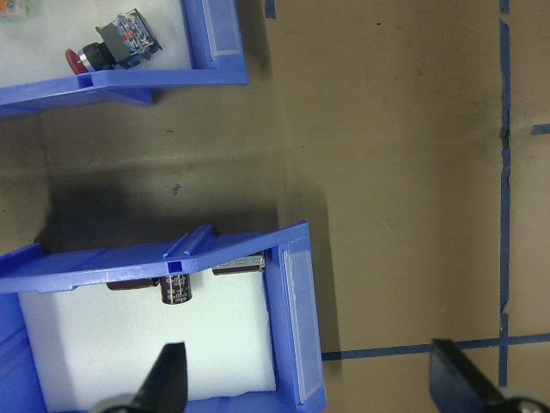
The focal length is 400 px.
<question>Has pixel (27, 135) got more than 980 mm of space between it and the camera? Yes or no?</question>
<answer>no</answer>
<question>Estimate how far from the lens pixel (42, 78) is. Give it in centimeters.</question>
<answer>Pixel (42, 78) sits about 38.9 cm away.</answer>
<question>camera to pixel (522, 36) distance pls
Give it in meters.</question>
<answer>I'd say 0.407 m.</answer>
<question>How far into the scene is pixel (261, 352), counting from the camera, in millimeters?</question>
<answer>Approximately 428 mm.</answer>
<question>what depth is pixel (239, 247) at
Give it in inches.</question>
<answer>Its depth is about 13.0 in.</answer>
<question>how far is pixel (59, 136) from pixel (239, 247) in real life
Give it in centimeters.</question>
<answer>My estimate is 24.3 cm.</answer>
